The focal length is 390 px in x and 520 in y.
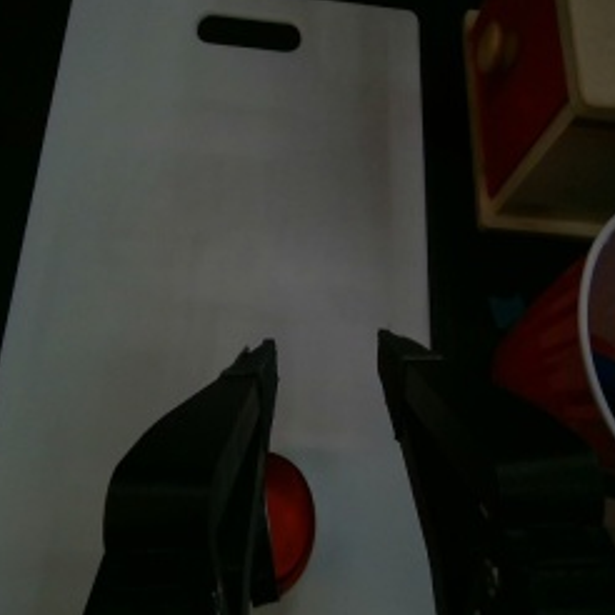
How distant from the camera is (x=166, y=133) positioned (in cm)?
28.1

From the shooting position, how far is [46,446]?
232 millimetres

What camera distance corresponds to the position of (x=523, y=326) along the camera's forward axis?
0.780ft

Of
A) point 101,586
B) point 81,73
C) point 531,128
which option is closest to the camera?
point 101,586

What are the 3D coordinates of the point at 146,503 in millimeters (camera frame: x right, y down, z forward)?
(-29, 27, 70)

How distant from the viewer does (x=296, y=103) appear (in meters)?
0.296

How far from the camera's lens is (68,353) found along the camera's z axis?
244 mm

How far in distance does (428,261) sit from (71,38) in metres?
0.293

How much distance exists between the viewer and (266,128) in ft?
0.948

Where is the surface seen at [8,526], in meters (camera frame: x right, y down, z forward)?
(-0.171, 0.094, 0.222)

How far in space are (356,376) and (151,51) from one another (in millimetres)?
237

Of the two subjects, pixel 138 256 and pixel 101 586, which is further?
pixel 138 256

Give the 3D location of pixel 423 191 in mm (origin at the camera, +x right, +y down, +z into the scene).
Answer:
(86, -65, 289)

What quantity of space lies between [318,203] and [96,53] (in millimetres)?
188

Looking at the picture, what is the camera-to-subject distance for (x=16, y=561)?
21.8 centimetres

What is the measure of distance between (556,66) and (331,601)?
26.6cm

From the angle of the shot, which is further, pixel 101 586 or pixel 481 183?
pixel 481 183

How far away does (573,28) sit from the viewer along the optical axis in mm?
210

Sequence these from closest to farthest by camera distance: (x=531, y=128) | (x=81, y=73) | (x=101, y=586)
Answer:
1. (x=101, y=586)
2. (x=531, y=128)
3. (x=81, y=73)

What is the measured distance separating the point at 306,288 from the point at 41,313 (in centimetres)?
17.1

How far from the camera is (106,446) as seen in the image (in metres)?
0.235

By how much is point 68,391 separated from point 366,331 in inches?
7.49

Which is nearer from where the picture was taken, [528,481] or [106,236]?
[528,481]
